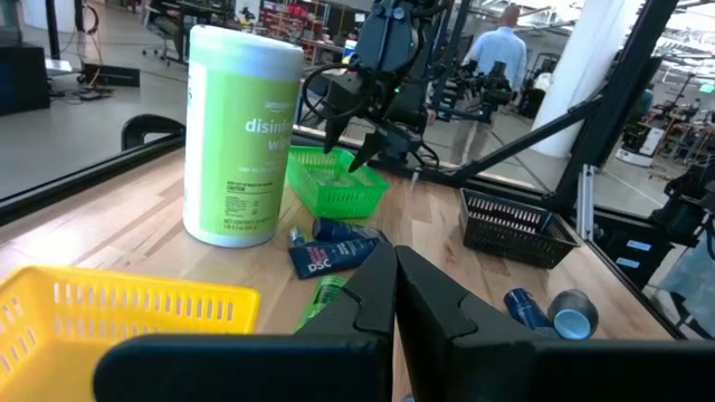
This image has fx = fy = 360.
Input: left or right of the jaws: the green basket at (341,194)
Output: Left
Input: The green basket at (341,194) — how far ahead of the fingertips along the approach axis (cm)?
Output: Approximately 37.6 cm
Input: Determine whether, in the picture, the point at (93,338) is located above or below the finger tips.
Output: Below
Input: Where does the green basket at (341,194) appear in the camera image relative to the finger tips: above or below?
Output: Above
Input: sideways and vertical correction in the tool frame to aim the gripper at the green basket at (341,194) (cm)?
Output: 3.7 cm to the left and 10.2 cm down
